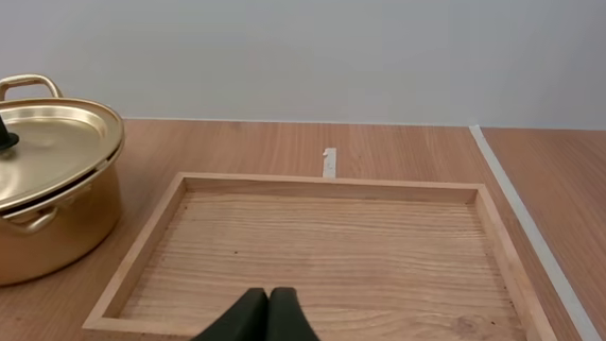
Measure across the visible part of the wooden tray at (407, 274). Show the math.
Physical size ≈ 25.9 cm
Edges: (122, 263), (529, 284)
Size in pixels = √((529 - 122)² + (284 - 263)²) = 408 px
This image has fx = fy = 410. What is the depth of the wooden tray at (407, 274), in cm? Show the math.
Depth = focal length × physical size / size in pixels = 410 × 25.9 / 408 = 26.0 cm
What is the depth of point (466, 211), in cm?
33.3
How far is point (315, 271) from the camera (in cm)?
28.2
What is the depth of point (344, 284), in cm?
27.3
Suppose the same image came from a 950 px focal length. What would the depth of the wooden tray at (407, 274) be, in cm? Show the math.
Depth = focal length × physical size / size in pixels = 950 × 25.9 / 408 = 60.3 cm
